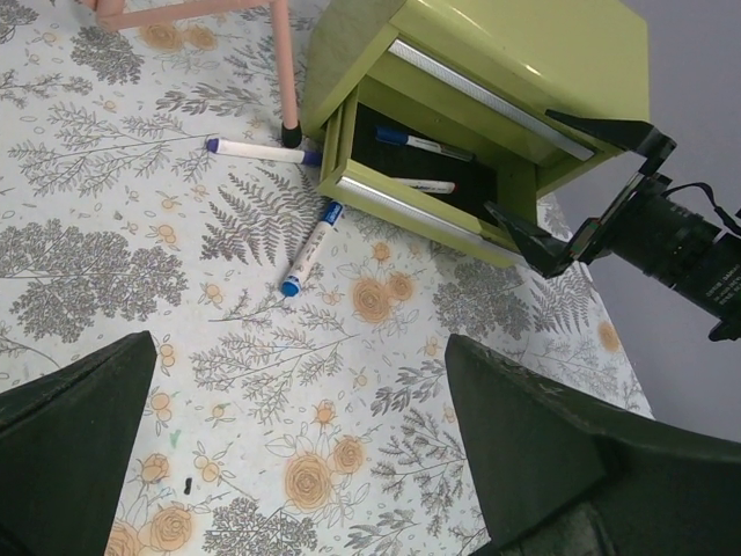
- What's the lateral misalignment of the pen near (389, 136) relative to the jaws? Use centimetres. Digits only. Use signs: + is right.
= +8.9
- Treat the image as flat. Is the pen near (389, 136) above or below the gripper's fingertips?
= above
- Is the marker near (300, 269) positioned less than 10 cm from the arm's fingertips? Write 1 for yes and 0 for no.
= 0
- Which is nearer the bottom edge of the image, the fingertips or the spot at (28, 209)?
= the fingertips
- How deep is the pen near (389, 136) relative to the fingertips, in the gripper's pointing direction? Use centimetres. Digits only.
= 36.4
